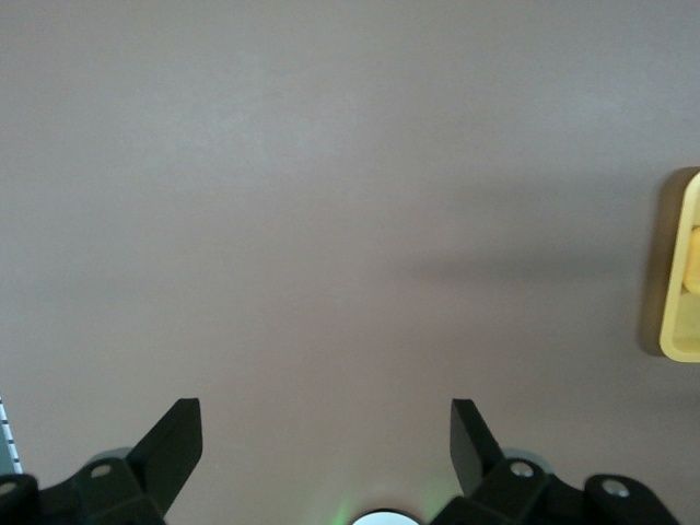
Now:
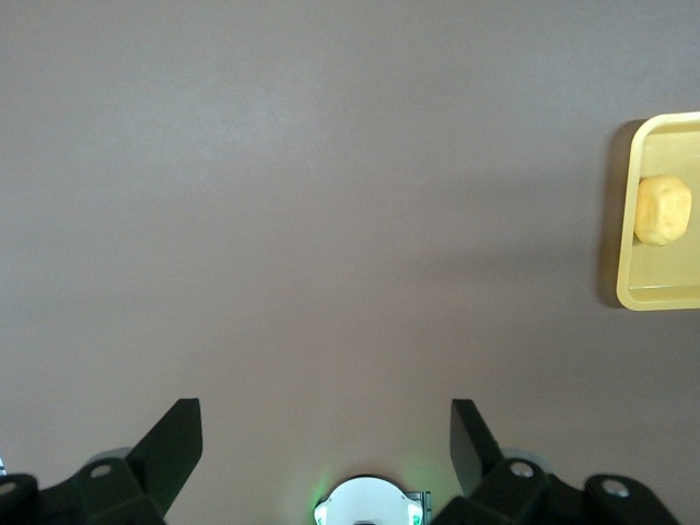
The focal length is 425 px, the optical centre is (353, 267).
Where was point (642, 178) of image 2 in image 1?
[694, 227]
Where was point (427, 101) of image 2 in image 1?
[473, 136]
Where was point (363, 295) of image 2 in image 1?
[395, 329]
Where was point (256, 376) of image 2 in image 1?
[280, 403]
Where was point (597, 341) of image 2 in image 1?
[635, 389]
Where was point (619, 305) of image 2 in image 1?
[661, 354]
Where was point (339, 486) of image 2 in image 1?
[358, 518]
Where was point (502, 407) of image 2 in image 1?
[531, 449]
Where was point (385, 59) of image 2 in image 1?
[433, 92]
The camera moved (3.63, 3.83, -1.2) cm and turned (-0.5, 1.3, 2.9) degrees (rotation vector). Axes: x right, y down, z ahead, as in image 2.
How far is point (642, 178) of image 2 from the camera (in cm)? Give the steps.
In image 1: (694, 227)
Lens distortion: small
Corrected for the turn = (694, 227) rotated by (0.5, -1.3, -2.9) degrees = (676, 207)
Parallax in x = 676 - 642 = 34 px
Pixels from centre = 676 - 353 = 323 px
Depth = (focal length · move right - pixels from centre · move ahead) / parallax = (425 · 3.63 - 323 · (-1.2)) / 34 = (1542.75 - (-387.6)) / 34 = 1930.35 / 34 = 56.8 cm
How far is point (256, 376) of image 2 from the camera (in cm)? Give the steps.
In image 1: (280, 403)
Lens distortion: small
Corrected for the turn = (280, 403) rotated by (0.5, -1.3, -2.9) degrees = (277, 403)
Parallax in y = 403 - 376 = 27 px
Pixels from centre = 403 - 267 = 136 px
Depth = (focal length · move down - pixels from centre · move ahead) / parallax = (425 · 3.83 - 136 · (-1.2)) / 27 = (1627.75 - (-163.2)) / 27 = 1790.95 / 27 = 66.3 cm
